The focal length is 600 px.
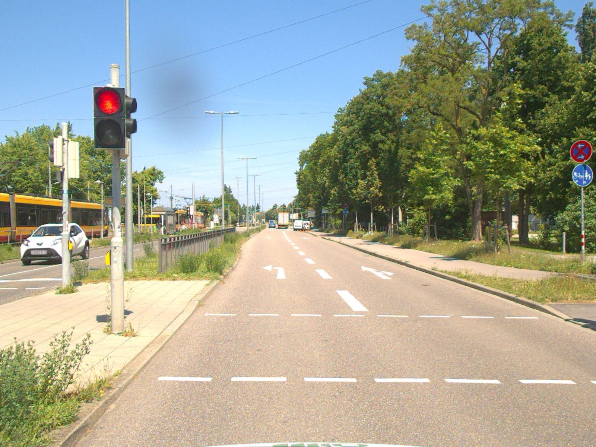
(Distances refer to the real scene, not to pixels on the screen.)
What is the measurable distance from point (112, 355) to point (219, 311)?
3675 mm

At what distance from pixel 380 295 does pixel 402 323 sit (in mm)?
3447

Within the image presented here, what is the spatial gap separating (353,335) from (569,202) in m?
26.5

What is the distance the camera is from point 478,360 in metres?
6.75

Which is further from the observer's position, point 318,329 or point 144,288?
point 144,288

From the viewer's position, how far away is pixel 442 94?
31.8 meters

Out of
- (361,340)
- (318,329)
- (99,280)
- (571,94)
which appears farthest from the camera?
(571,94)

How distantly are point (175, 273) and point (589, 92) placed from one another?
24.5m

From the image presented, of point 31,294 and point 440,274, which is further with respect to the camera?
point 440,274

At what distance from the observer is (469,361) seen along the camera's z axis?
668 centimetres

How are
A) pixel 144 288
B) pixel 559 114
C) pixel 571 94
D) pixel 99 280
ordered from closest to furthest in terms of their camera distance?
pixel 144 288 → pixel 99 280 → pixel 559 114 → pixel 571 94

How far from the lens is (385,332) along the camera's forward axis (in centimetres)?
840

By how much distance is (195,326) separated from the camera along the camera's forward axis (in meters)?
8.64

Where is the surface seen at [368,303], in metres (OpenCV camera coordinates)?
(1.31, 1.42, 11.27)

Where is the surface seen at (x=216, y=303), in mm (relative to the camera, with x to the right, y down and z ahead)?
(-1506, 1408, 11076)

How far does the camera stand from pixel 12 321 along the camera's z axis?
333 inches

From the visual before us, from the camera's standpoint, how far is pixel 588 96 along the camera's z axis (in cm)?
3024

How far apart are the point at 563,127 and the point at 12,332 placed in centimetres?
3308

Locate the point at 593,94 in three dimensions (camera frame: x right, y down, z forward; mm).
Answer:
(14762, -6158, 30239)

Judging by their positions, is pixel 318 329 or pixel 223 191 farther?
pixel 223 191

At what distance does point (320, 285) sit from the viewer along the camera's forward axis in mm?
14437

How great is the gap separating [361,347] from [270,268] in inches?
487

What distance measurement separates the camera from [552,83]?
1469 inches
